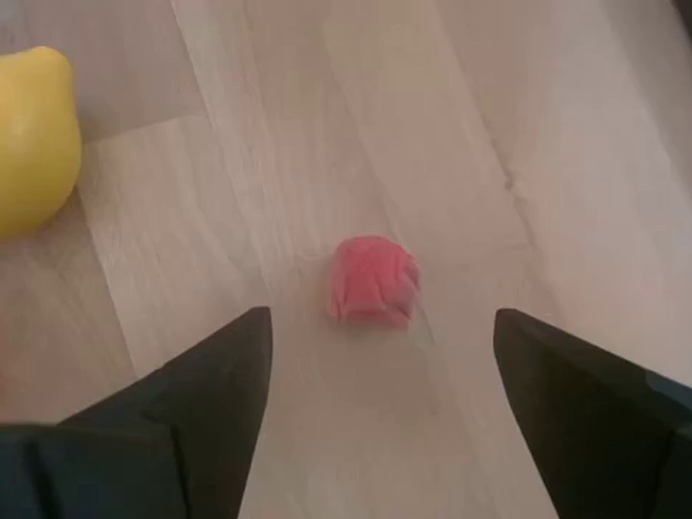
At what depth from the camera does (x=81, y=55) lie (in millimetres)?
156

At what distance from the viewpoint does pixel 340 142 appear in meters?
0.171

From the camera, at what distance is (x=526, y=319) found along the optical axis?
0.099 metres

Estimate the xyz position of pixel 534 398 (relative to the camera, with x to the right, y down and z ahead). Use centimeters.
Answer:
(3.6, 2.7, 9.1)

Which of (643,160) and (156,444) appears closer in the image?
(156,444)

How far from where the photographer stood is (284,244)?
16.2 cm

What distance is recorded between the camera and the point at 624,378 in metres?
0.074

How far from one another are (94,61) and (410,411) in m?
0.162

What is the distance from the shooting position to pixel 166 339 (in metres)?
0.150

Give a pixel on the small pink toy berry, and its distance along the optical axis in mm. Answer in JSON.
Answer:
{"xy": [374, 281], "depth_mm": 147}

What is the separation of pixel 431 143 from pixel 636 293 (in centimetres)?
10.0

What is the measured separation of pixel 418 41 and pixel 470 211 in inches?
2.73

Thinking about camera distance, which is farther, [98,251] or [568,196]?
[568,196]

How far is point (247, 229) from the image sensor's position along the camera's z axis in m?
0.160

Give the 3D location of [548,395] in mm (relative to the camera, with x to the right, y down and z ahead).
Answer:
(37, 25, 86)

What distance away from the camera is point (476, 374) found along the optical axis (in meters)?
0.170

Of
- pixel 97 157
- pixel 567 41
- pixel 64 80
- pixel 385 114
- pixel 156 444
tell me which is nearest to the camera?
pixel 156 444

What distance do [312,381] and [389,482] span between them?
4.3cm
